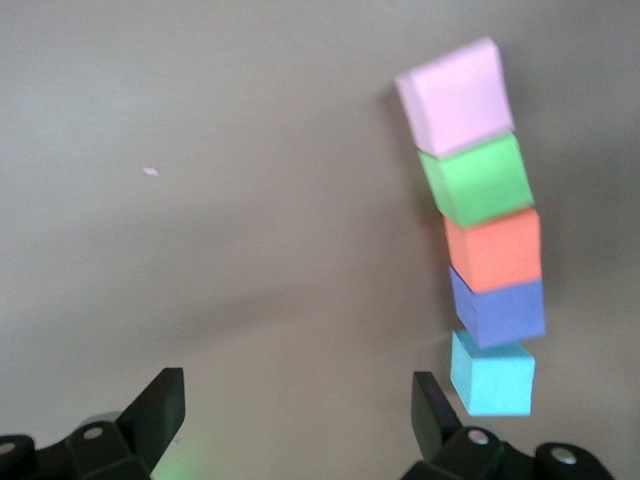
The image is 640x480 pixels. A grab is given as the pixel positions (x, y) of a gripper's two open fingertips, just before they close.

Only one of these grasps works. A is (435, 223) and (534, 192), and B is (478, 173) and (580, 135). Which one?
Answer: A

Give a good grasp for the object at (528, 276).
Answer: [[437, 224], [533, 192]]

